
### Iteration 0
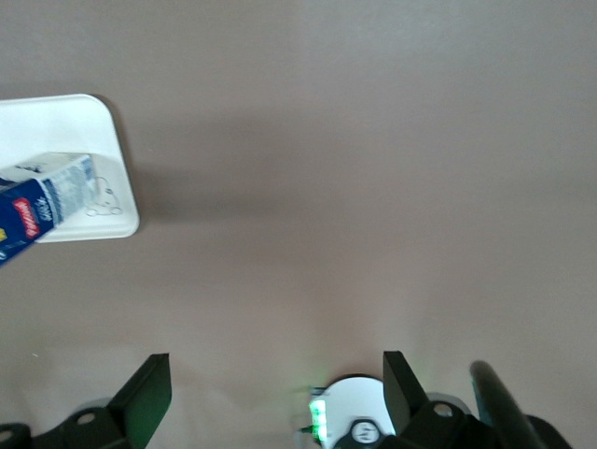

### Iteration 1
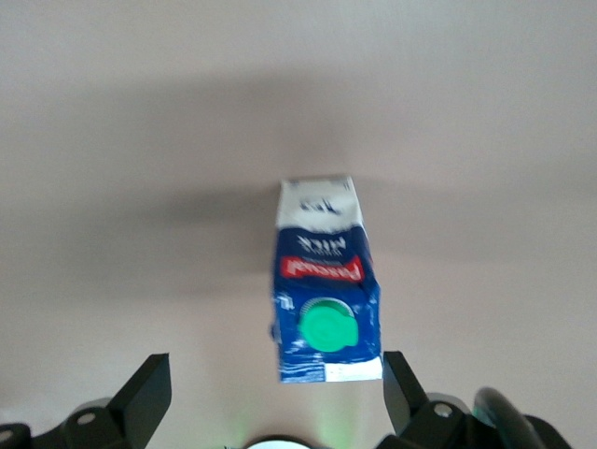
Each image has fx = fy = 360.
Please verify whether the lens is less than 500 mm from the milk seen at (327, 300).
yes
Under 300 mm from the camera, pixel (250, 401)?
no
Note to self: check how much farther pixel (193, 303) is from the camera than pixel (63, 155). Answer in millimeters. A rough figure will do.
about 87 mm
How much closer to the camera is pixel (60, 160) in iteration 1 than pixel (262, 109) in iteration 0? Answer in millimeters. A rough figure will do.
120 mm
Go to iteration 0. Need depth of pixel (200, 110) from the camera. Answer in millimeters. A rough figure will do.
about 507 mm
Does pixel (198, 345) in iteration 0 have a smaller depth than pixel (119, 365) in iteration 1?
no
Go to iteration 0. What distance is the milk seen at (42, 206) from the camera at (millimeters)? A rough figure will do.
about 436 mm
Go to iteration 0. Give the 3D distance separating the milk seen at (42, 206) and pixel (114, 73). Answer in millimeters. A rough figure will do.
about 203 mm
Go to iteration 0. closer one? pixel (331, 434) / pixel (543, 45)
pixel (543, 45)
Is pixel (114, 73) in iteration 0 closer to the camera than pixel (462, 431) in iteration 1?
no
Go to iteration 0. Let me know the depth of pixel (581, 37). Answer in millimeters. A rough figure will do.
about 456 mm
